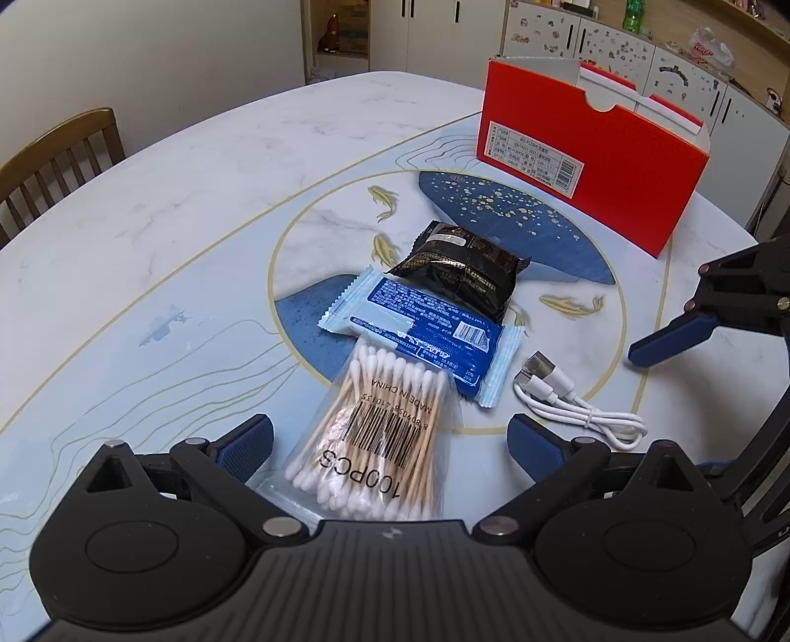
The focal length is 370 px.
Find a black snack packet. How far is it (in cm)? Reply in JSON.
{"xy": [460, 270], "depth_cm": 19.1}
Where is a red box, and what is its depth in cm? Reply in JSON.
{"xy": [588, 163], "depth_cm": 25.1}
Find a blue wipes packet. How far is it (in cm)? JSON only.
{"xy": [420, 331], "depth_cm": 18.3}
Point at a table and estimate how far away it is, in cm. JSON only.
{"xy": [173, 196], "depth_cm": 27.8}
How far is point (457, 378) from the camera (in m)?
0.17
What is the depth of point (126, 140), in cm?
70.6
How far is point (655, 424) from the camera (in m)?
0.17
